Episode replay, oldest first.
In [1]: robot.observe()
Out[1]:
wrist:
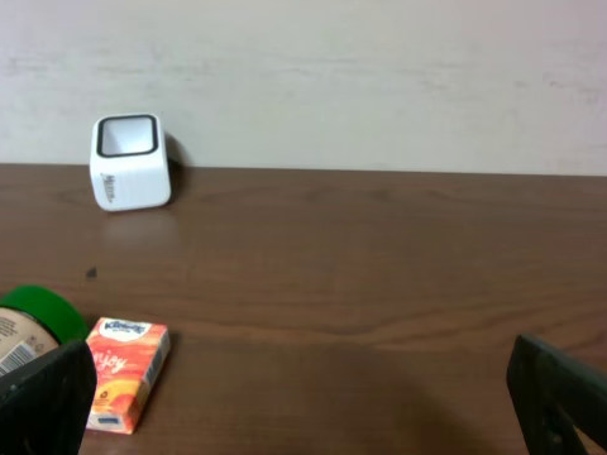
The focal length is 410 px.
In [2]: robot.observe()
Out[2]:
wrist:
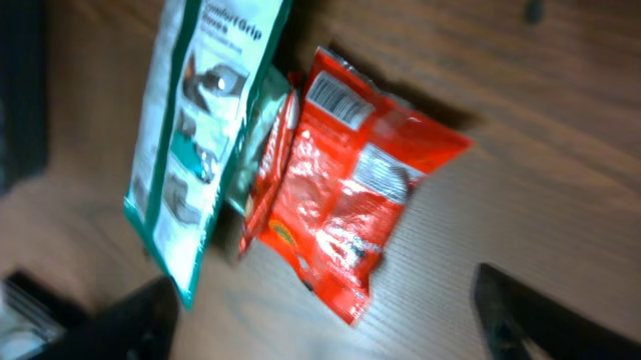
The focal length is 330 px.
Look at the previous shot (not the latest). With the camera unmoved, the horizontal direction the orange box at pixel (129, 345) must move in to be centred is right.
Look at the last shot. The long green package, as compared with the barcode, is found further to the left in the image.
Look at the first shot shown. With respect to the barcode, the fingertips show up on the right side of the frame.
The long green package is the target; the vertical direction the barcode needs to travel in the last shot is up.
